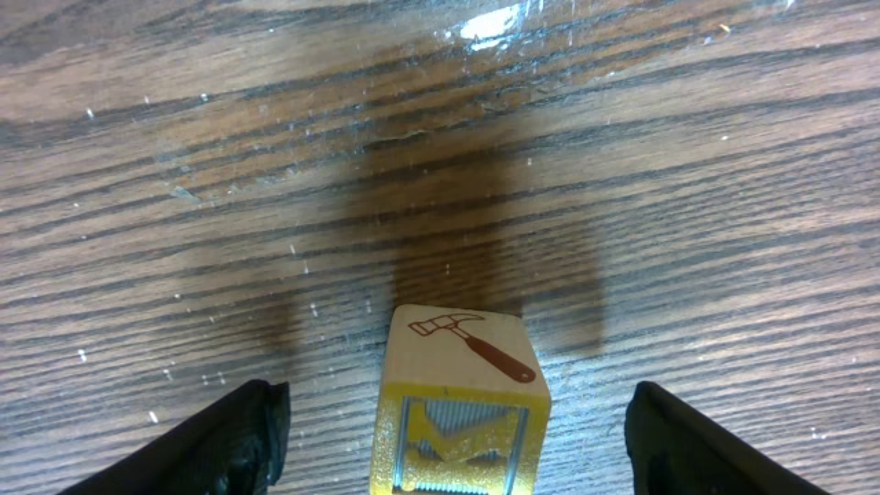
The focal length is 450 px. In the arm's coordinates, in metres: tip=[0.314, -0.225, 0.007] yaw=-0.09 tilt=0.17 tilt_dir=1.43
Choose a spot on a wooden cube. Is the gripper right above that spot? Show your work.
Wooden cube: pixel (462, 414)
Going straight down, the gripper lands at: (437, 406)
Gap right in the picture ≈ 0.004 m
Gap up in the picture ≈ 0.009 m
Picture right, in the arm's axes = (cos(yaw), sin(yaw)) = (cos(-0.09), sin(-0.09)) = (0.996, -0.090)
Picture up, in the arm's axes = (-sin(yaw), cos(yaw)) = (0.090, 0.996)
Move = gap right · picture right + gap up · picture up = 0.004 · (0.996, -0.090) + 0.009 · (0.090, 0.996) = (0.005, 0.009) m
Target = tip + move = (0.314, -0.225) + (0.005, 0.009) = (0.319, -0.216) m
Length of the move = √(0.005² + 0.009²) = 0.010 m
Lined up (within 0.02 m)? 0.010 < 0.02, so yes
